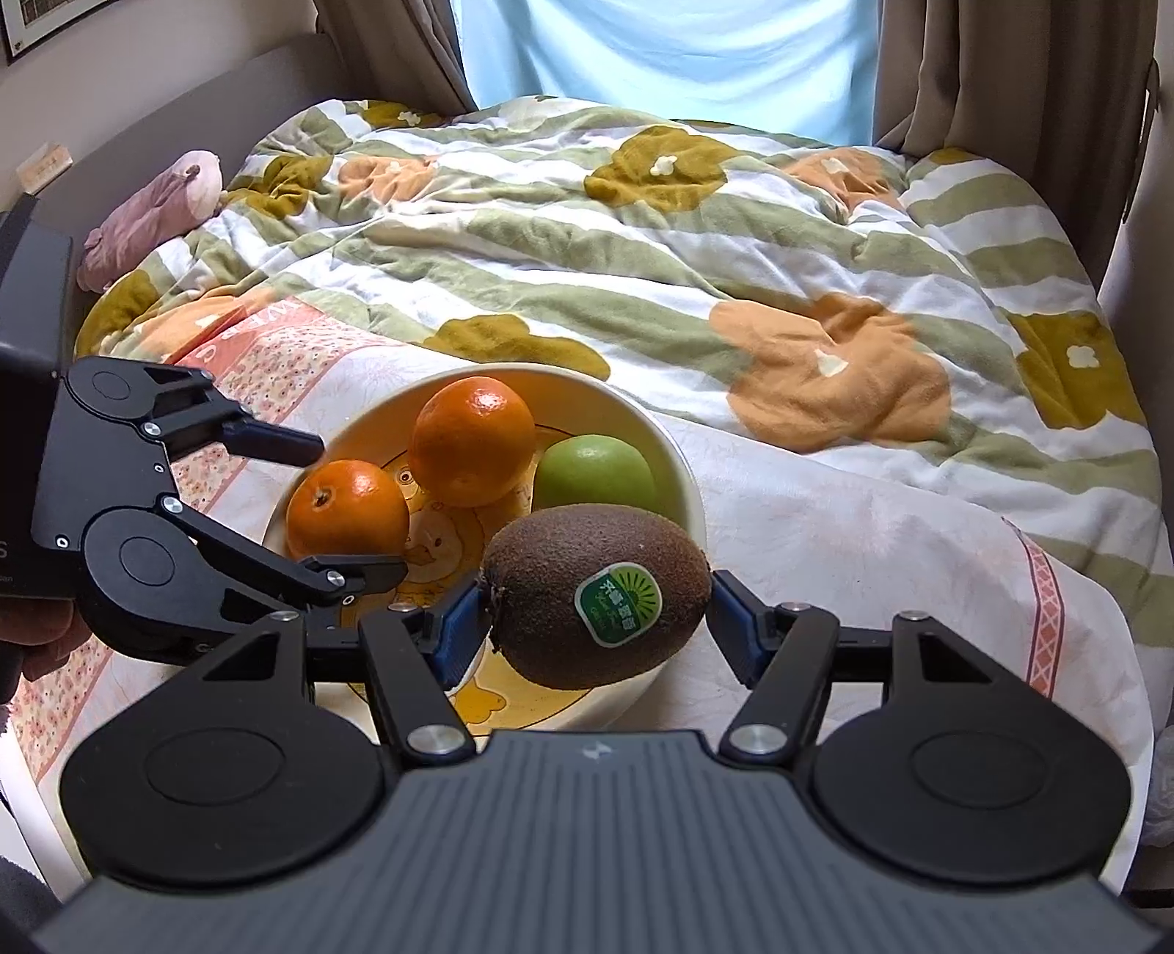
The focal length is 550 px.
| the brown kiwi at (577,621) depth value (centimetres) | 11.1 |
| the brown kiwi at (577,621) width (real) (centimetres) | 5.0 |
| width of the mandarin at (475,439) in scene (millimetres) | 54 |
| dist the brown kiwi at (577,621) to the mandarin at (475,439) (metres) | 0.129 |
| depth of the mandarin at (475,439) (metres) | 0.225 |
